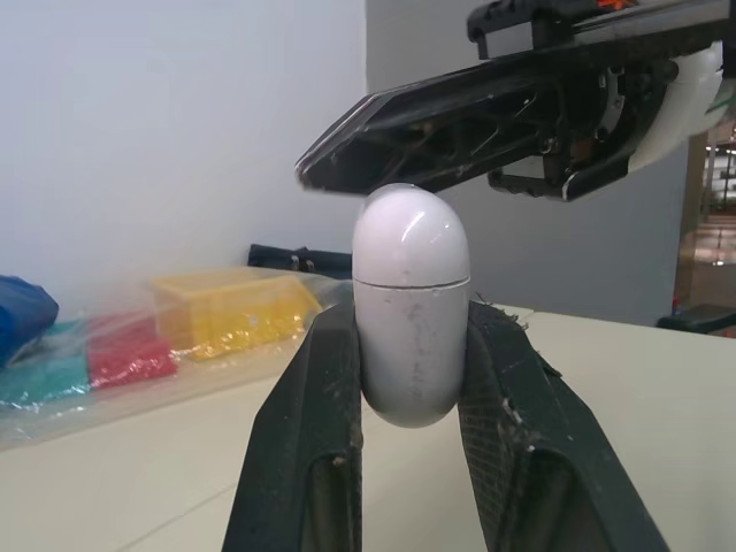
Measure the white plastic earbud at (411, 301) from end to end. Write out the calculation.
True span ≈ 4.4 cm
Opposite edges: (411, 185), (411, 427)
Apparent span = 427 - 185 = 242 px
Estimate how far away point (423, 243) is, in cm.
7.3
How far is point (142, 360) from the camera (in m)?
0.418
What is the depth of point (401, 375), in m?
0.076
